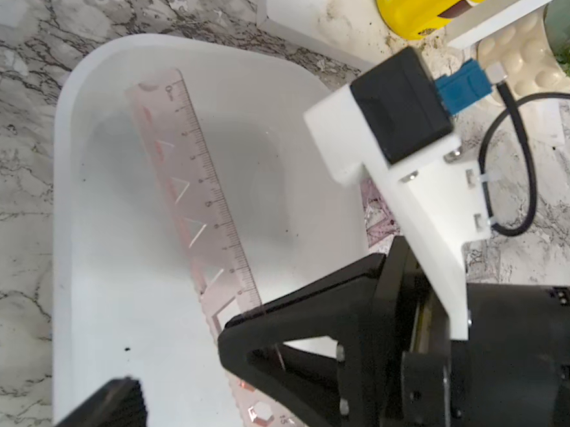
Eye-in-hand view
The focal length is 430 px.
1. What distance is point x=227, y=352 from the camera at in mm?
182
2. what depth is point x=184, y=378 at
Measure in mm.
271
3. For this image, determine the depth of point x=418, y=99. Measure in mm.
130
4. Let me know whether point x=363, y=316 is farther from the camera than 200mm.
No.
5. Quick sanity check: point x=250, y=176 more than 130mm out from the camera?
Yes.
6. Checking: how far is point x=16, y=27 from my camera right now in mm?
253
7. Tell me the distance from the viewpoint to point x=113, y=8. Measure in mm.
282
